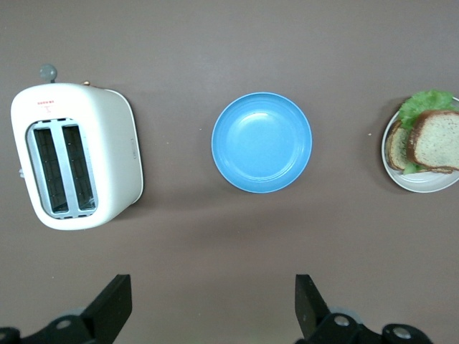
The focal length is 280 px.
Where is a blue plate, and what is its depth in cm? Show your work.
Pixel: (262, 135)
Edges: (211, 142), (311, 142)
Size in pixels = 311 - 211 = 100 px
Physical size ≈ 19.7 cm
Depth = focal length * physical size / size in pixels = 280 * 19.7 / 100 = 55.2 cm
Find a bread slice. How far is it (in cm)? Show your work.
Pixel: (432, 145)
Edges: (432, 110), (432, 168)
Size in pixels = 168 - 110 = 58 px
Physical size ≈ 11.2 cm
Depth = focal length * physical size / size in pixels = 280 * 11.2 / 58 = 54.1 cm
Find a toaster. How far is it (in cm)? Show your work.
Pixel: (75, 135)
Edges: (65, 83), (94, 227)
Size in pixels = sqrt((94 - 65)^2 + (227 - 83)^2) = 147 px
Physical size ≈ 21.4 cm
Depth = focal length * physical size / size in pixels = 280 * 21.4 / 147 = 40.8 cm
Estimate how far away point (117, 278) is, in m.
0.14
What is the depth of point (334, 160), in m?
0.58
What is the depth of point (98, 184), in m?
0.41
